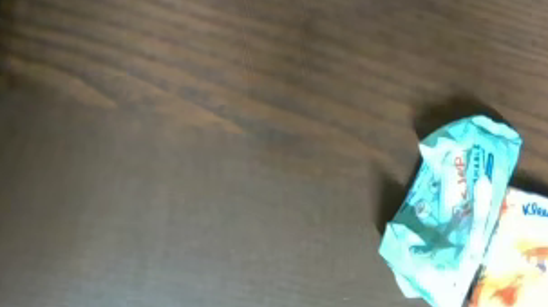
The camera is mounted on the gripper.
**Question:** From the camera, how far is the surface at (451, 38)? No need to be exact. Don't use digits.
**Answer:** Fourteen inches

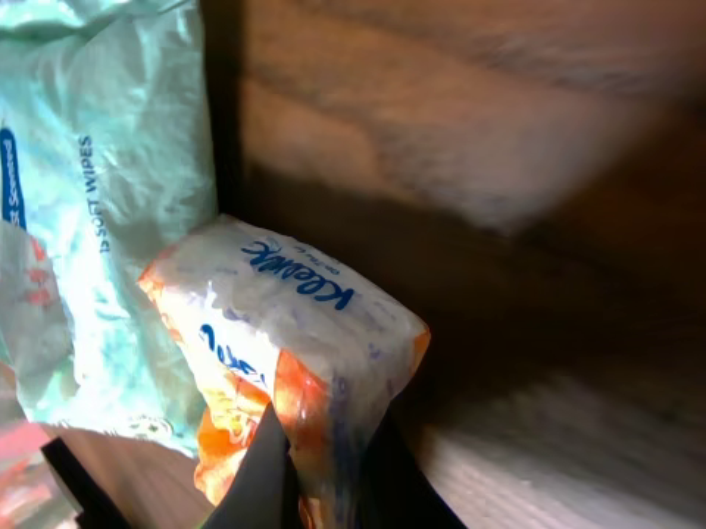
**Question:** From the camera, how far is the surface at (56, 438)? No need to be exact. Don't use digits.
**Answer:** Twenty inches

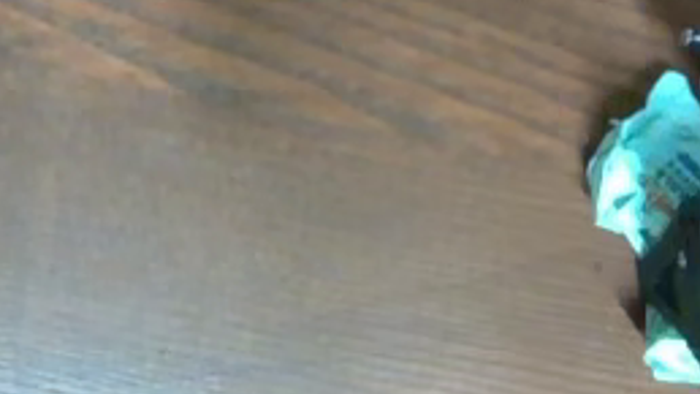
**Question:** From the camera, how far is the surface at (332, 129)? No need to be exact. Don't use digits.
**Answer:** Fourteen inches

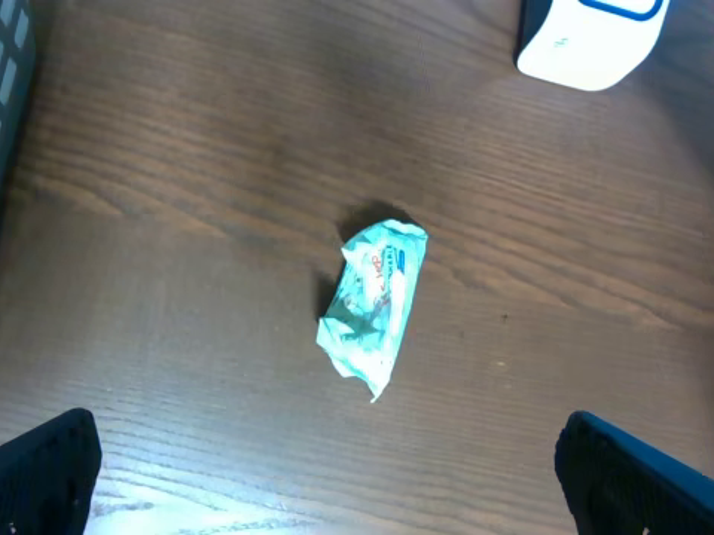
**Question:** From the camera, how far is the surface at (644, 342)? No need to be exact. Don't use digits.
**Answer:** Sixteen inches

